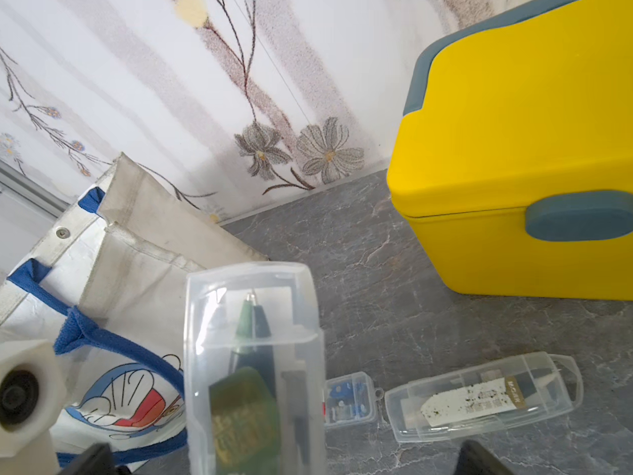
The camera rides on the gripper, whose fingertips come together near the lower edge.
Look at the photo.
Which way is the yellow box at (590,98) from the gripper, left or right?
right
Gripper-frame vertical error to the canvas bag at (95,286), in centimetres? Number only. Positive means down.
4.1
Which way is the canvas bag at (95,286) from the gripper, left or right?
left
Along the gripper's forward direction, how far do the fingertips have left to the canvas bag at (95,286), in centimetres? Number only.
17.3
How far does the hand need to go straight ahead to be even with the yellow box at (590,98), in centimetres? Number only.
13.6
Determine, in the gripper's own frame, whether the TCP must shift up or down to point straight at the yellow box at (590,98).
up
